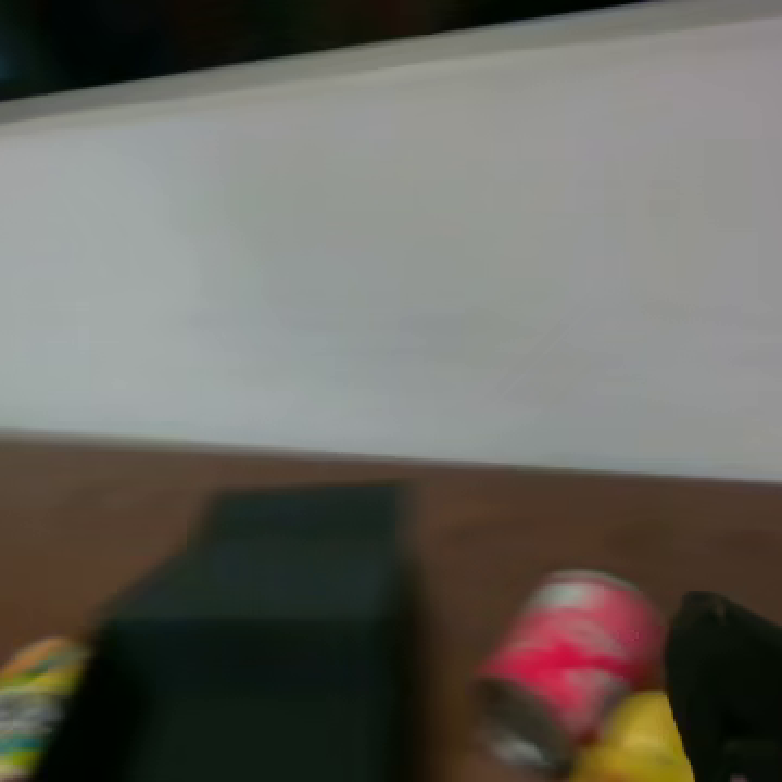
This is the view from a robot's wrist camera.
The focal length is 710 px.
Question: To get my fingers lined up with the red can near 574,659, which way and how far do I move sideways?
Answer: Just about 14.3 cm right.

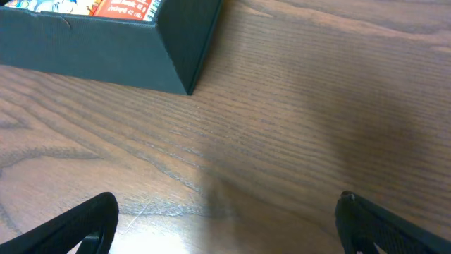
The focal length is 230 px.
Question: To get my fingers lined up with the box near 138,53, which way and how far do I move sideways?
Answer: Just about 5.8 cm left.

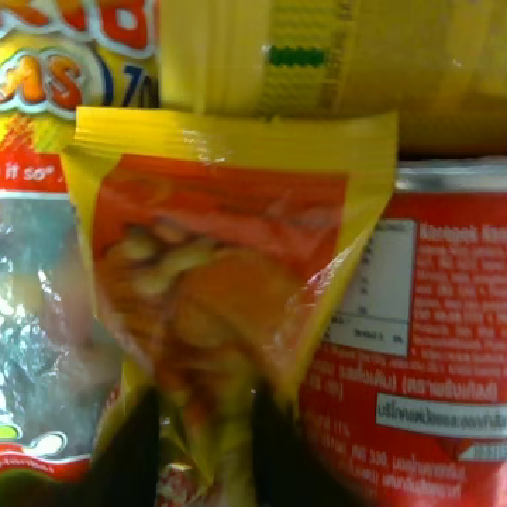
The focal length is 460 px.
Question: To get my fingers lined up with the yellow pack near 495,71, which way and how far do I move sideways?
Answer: Just about 5.6 cm right.

